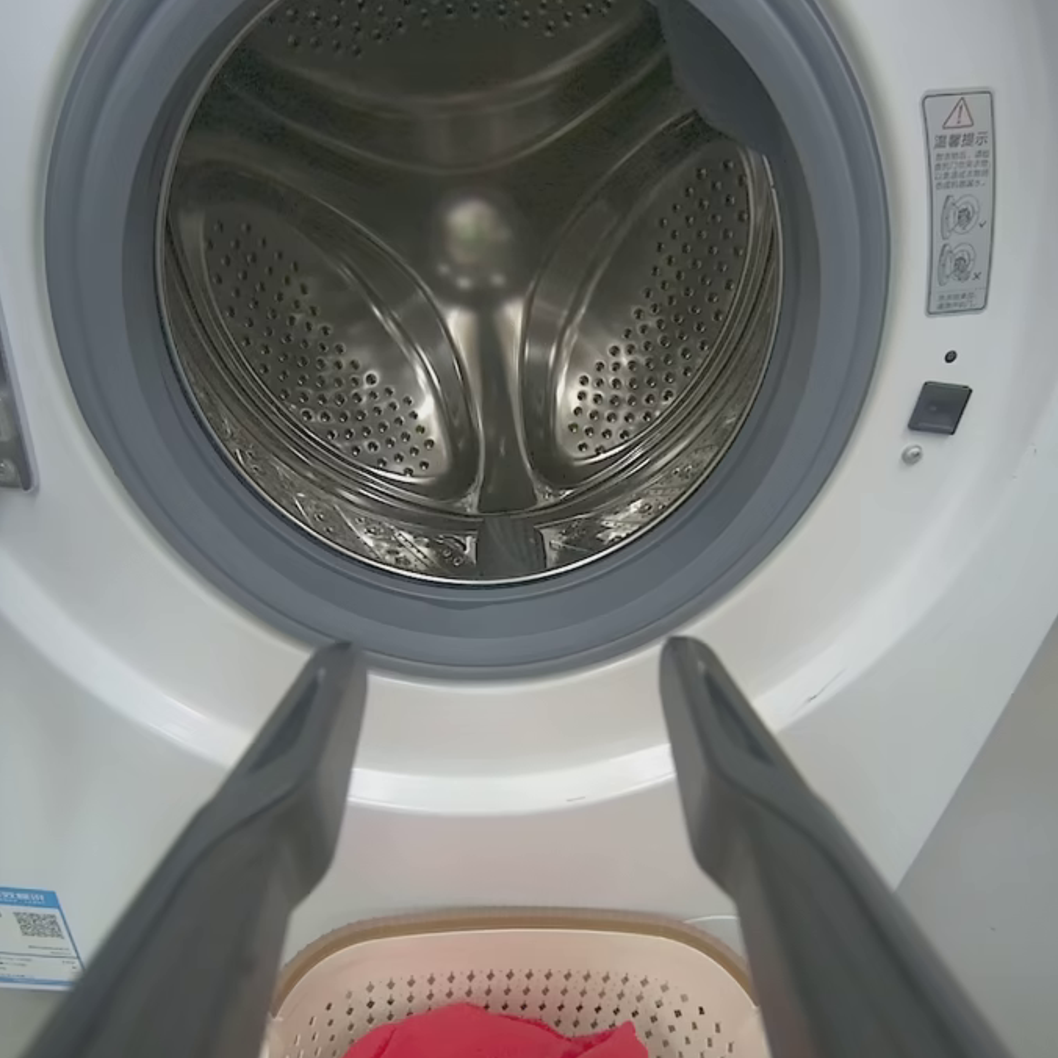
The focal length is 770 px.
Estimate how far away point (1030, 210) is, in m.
0.301
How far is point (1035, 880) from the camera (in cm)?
71.1
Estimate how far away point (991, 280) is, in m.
0.316
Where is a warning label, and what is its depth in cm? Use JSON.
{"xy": [958, 119], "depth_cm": 28.8}
